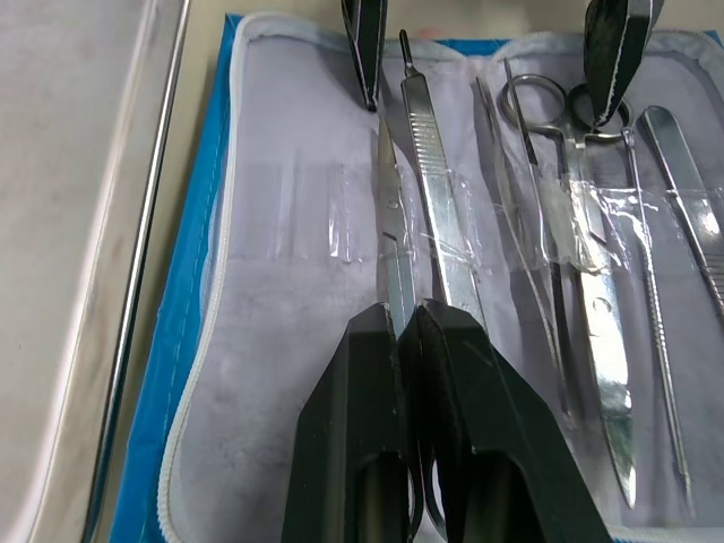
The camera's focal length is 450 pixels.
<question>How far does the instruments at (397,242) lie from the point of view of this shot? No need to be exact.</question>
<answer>~12 cm</answer>
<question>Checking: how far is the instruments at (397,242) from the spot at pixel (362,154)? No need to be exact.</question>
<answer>~3 cm</answer>
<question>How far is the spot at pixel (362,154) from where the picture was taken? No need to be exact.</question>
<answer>~14 cm</answer>
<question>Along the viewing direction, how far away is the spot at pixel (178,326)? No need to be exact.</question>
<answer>~11 cm</answer>
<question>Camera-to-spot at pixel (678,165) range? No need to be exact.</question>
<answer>~14 cm</answer>
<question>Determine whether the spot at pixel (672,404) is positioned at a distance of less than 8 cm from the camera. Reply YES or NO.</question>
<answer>NO</answer>
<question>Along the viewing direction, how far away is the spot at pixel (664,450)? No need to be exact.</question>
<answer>~10 cm</answer>
